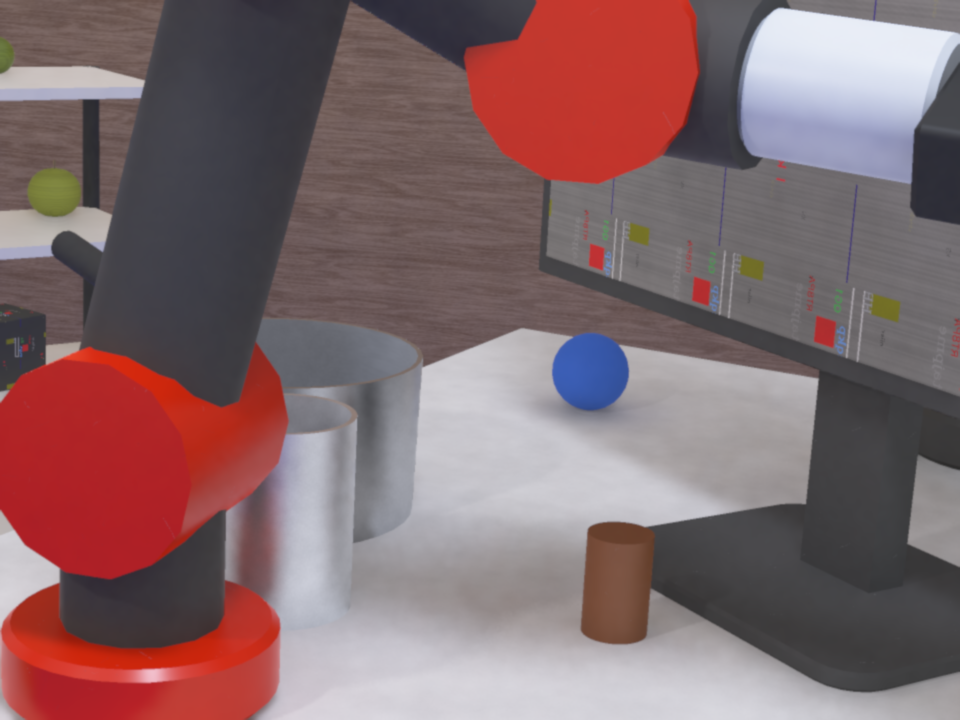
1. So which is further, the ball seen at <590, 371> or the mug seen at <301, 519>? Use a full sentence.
Comparing the ball seen at <590, 371> with the mug seen at <301, 519>, the object at greater depth is the ball.
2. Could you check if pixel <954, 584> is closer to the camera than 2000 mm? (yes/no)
yes
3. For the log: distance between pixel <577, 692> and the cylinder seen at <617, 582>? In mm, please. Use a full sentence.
The direct distance between pixel <577, 692> and the cylinder seen at <617, 582> works out to 71 mm.
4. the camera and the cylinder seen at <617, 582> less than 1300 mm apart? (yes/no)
yes
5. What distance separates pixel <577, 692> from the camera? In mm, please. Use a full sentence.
The z-distance from the camera to pixel <577, 692> is 848 mm.
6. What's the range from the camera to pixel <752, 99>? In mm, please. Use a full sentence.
The camera is separated from pixel <752, 99> by 707 mm.
